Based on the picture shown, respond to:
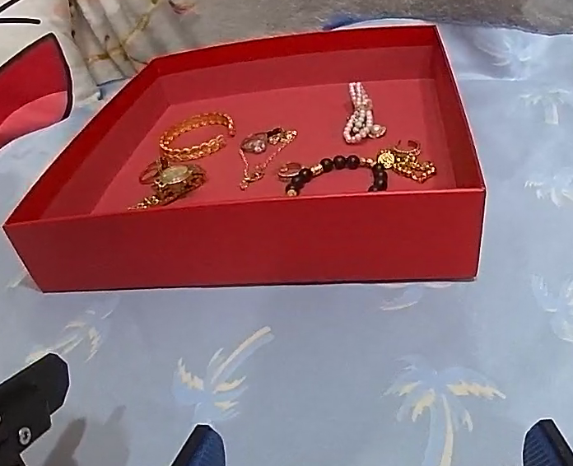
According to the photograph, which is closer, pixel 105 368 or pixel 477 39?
pixel 105 368

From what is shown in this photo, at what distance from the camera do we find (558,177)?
27.1cm

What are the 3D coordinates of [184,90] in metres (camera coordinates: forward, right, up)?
(0.443, -0.095, 0.128)

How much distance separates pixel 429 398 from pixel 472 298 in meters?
0.06

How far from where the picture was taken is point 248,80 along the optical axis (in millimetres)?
429

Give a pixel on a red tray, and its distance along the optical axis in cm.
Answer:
(249, 245), 22.9 cm

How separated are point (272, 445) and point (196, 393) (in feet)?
0.14

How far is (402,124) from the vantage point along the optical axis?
0.34 m

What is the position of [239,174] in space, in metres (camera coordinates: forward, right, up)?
(0.330, -0.031, 0.038)

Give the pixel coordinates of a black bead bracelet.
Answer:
(340, 173)

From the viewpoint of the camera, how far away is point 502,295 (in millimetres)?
212

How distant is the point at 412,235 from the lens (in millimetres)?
212

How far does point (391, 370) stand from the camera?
0.618 feet

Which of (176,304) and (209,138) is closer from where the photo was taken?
(176,304)

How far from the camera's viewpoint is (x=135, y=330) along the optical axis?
232 millimetres

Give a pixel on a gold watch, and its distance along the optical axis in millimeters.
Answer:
(171, 184), 310 millimeters

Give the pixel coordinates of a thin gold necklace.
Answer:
(262, 155)

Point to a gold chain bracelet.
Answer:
(197, 136)

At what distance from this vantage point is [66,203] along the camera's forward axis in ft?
1.00

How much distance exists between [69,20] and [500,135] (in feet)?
1.74

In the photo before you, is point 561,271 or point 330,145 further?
point 330,145

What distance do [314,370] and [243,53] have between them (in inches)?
12.05
